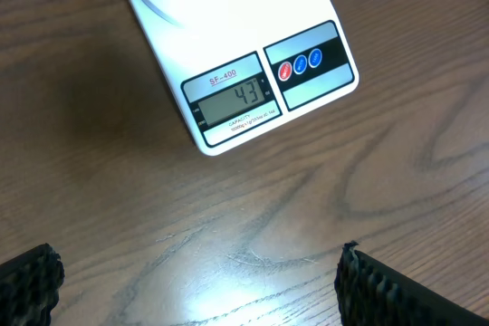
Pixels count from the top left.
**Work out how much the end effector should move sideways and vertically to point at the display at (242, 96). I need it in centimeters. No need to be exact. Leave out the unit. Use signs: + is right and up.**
[3, 2]

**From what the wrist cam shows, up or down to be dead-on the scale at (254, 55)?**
up

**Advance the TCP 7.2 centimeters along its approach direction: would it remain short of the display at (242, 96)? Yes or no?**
yes

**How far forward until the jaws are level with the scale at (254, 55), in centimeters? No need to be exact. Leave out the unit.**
18

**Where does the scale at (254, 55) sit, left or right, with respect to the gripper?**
right

